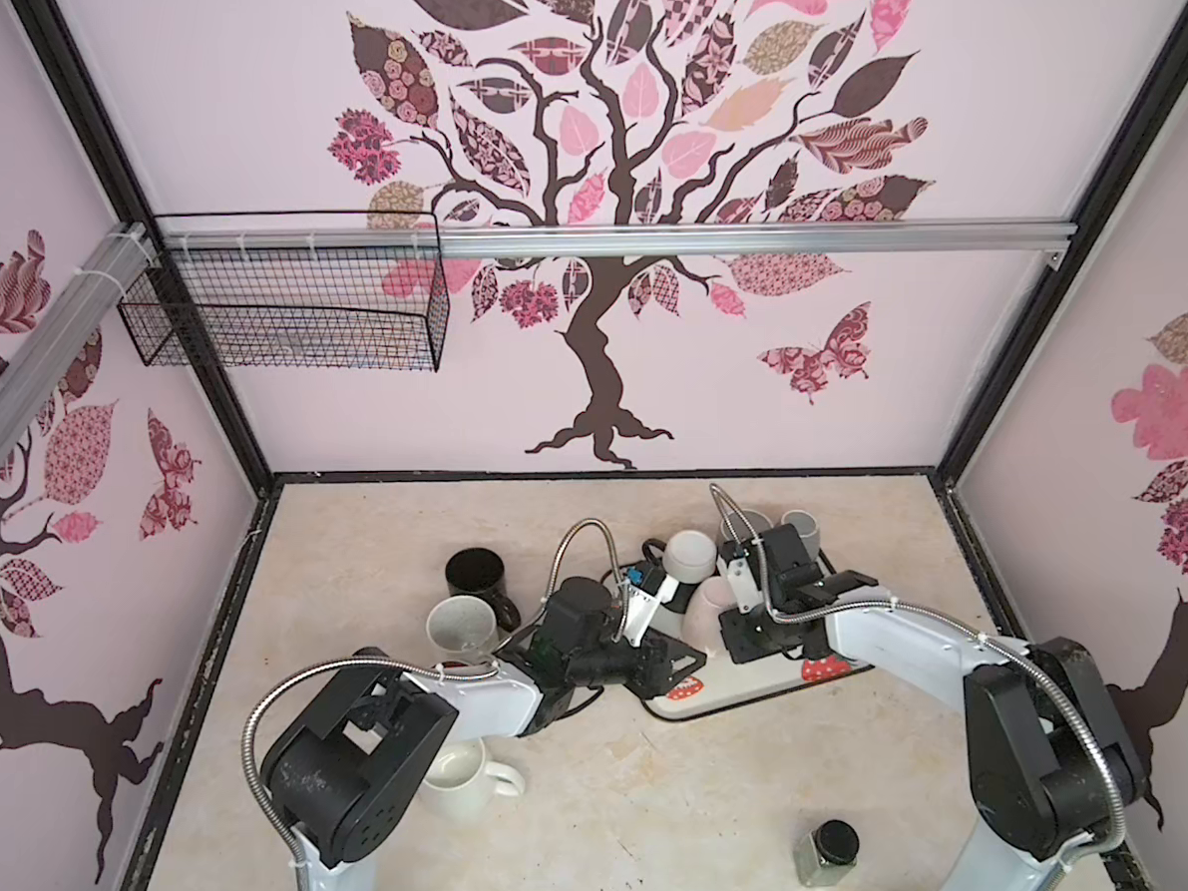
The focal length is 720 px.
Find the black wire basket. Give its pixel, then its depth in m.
(252, 289), 0.962 m
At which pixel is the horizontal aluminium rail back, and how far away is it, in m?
(580, 238), 0.945 m
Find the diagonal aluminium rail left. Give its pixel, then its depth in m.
(127, 255), 0.845 m
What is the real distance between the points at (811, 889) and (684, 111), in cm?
90.6
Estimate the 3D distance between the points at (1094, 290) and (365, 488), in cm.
110.2
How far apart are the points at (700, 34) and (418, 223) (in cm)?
39.7
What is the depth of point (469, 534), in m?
1.141
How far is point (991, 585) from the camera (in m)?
1.160
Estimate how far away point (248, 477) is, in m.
1.214
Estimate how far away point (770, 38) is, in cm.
78.6
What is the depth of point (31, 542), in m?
0.747
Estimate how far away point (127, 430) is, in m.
0.867
